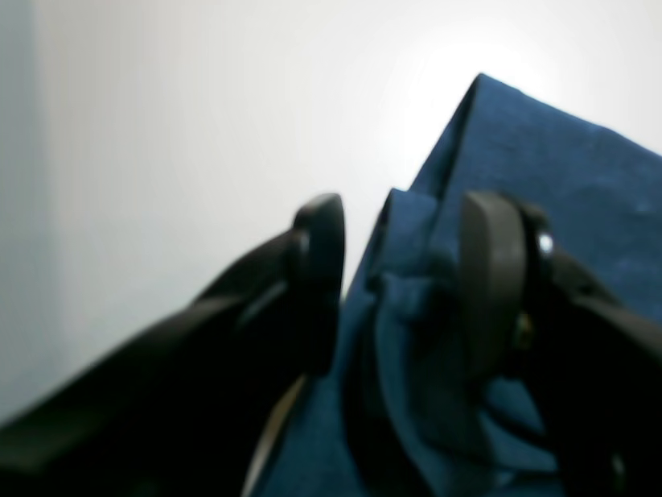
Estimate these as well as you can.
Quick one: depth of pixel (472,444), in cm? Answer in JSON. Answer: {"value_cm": 12.3}
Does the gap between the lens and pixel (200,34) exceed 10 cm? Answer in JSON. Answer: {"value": true}
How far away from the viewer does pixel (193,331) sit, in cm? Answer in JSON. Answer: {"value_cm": 7.2}
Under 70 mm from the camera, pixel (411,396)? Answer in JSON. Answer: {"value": false}
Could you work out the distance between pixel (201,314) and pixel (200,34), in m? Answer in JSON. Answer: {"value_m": 0.145}
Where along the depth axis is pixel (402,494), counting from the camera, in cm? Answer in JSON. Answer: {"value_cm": 12.6}
